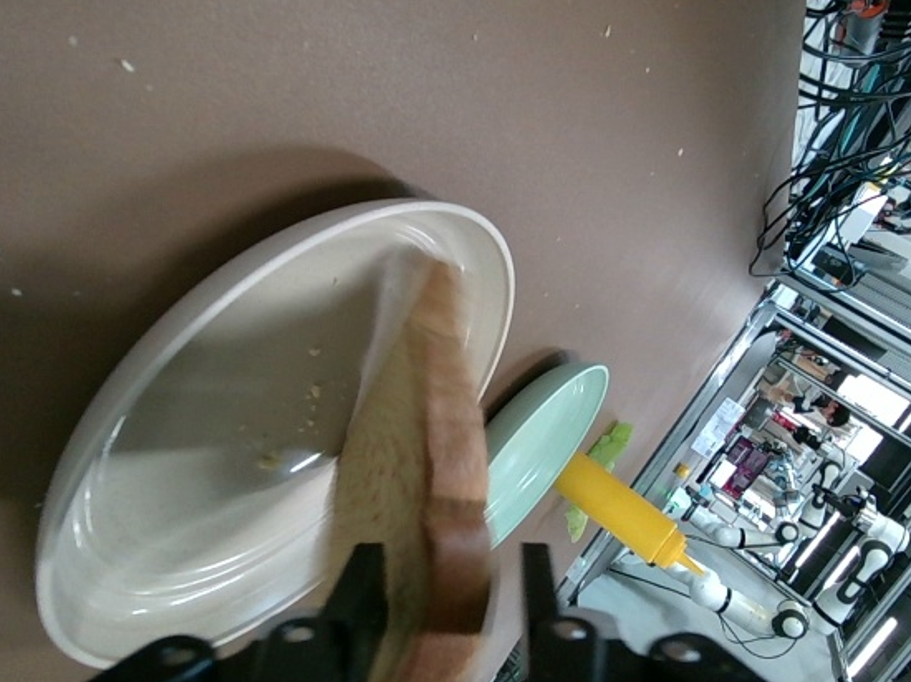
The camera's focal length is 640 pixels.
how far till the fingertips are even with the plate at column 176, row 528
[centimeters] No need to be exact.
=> 6
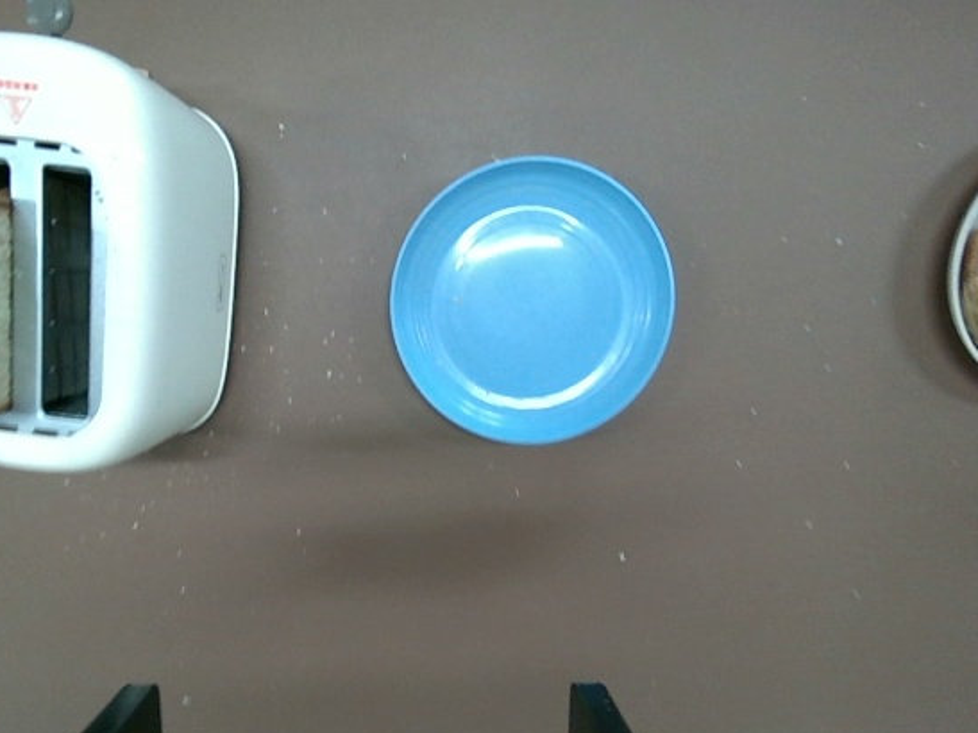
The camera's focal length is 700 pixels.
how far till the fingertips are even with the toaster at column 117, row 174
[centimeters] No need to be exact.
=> 19
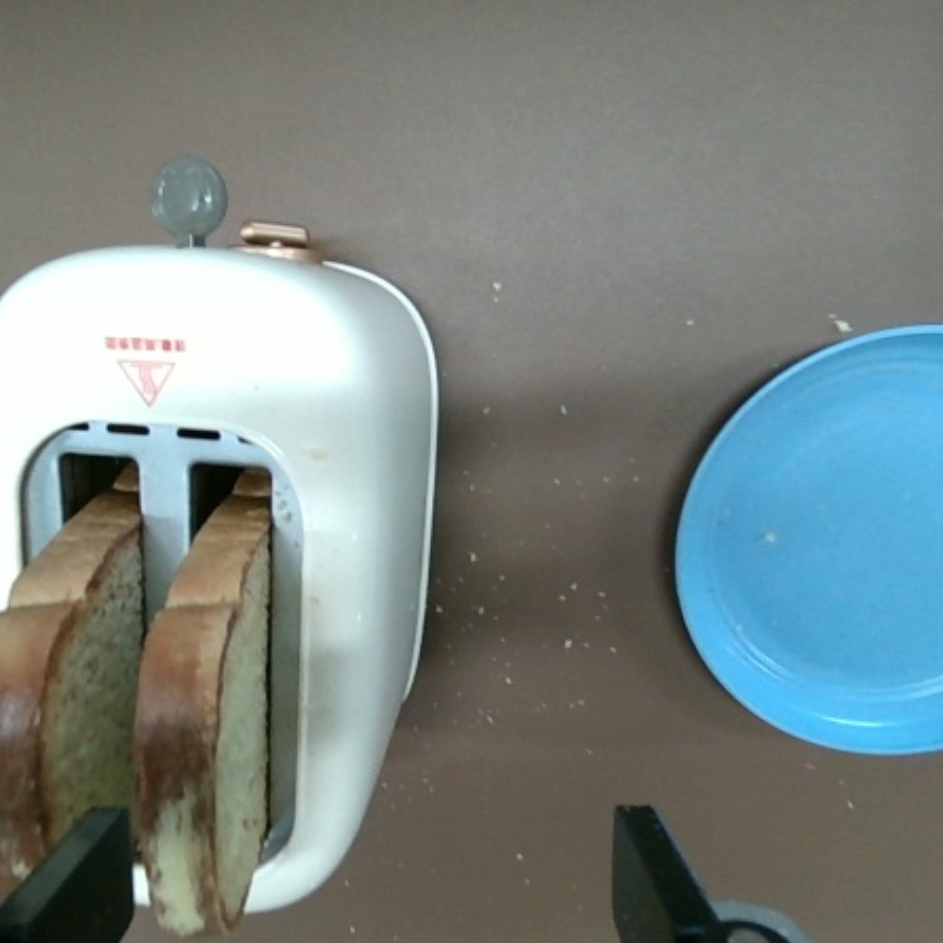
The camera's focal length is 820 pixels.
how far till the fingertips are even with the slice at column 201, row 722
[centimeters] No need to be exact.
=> 2
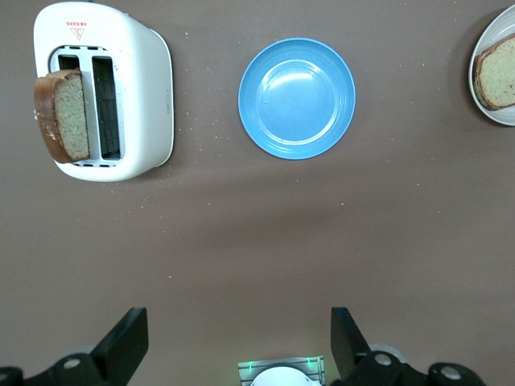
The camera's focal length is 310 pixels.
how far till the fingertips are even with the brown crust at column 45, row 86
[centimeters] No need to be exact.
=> 18
